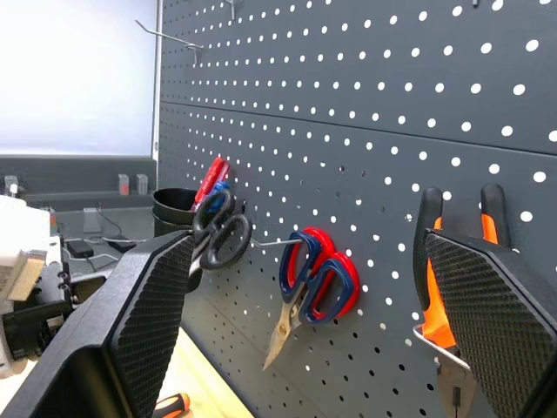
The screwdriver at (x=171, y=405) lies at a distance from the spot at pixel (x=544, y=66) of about 0.501 metres.
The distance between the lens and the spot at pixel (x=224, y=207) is 0.401 metres.
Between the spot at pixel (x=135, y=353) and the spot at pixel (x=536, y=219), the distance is 0.225 metres.
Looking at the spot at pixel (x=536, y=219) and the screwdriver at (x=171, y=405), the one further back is the screwdriver at (x=171, y=405).
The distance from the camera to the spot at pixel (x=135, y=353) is 0.065 metres.
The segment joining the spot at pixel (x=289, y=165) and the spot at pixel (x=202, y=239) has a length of 0.123 metres.
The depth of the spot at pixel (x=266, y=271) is 0.406 metres.
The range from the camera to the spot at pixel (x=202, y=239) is 0.370 metres.
